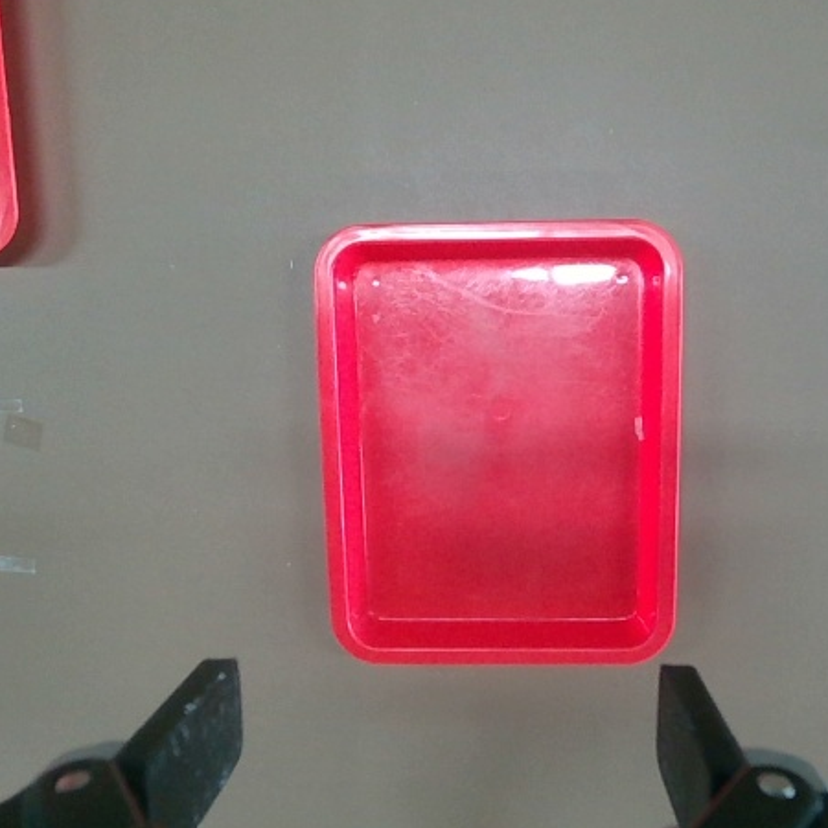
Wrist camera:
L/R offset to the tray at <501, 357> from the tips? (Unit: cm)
1.3 centimetres to the right
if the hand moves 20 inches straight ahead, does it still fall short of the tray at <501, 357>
no
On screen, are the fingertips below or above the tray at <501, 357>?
below
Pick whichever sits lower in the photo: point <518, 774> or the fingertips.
point <518, 774>
